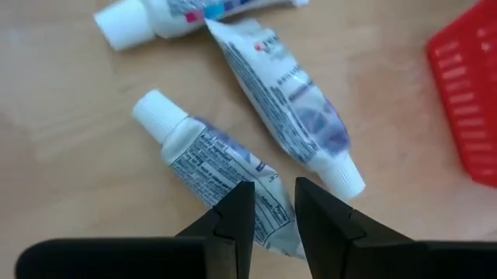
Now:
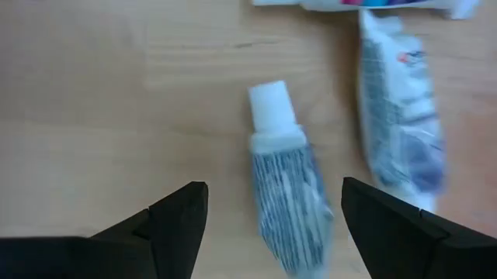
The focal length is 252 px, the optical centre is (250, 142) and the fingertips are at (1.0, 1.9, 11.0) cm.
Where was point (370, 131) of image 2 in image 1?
[268, 118]
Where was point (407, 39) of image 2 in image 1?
[261, 32]
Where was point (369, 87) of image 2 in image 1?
[246, 81]
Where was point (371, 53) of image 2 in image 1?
[230, 52]
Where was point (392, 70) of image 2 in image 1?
[254, 60]
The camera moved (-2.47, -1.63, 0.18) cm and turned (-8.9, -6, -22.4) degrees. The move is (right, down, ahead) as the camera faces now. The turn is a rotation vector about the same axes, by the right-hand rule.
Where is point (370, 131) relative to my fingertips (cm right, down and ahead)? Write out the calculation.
Same point in image 1: (268, 118)
Lens distortion: small
Corrected for the turn = (268, 118) rotated by (8.9, 6, 22.4) degrees = (311, 92)
Parallax in x = 311 − 370 = -59 px
Pixels from centre = 311 − 250 = 61 px
Depth = (focal length × move right − pixels from centre × move ahead) / parallax = (252 × (-2.47) − 61 × 0.18) / (-59) = (-622.44 − 10.98) / (-59) = -633.42 / (-59) = 10.7 cm
Right of the camera = (x − centre x) × depth / focal length = (370 − 250) × 10.7 / 252 = 5.1 cm
Down from the camera = (y − centre y) × depth / focal length = (131 − 142) × 10.7 / 252 = -0.5 cm
From the fingertips = (right, down, depth) − fingertips = (5.1, -0.5, 10.7) − (1.0, 1.9, 11.0) = (4.1, -2.4, -0.3) cm
Between the fingers? no
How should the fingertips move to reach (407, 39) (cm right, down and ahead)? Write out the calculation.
Same point in image 1: (261, 32)
Lens distortion: small
Corrected for the turn = (261, 32) rotated by (8.9, 6, 22.4) degrees = (343, -1)
Parallax in x = 343 − 407 = -64 px
Pixels from centre = 343 − 250 = 93 px
Depth = (focal length × move right − pixels from centre × move ahead) / parallax = (252 × (-2.47) − 93 × 0.18) / (-64) = (-622.44 − 16.74) / (-64) = -639.18 / (-64) = 10.0 cm
Right of the camera = (x − centre x) × depth / focal length = (407 − 250) × 10.0 / 252 = 6.2 cm
Down from the camera = (y − centre y) × depth / focal length = (39 − 142) × 10.0 / 252 = -4.1 cm
From the fingertips = (right, down, depth) − fingertips = (6.2, -4.1, 10.0) − (1.0, 1.9, 11.0) = (5.2, -6.0, -1.0) cm
Between the fingers? no
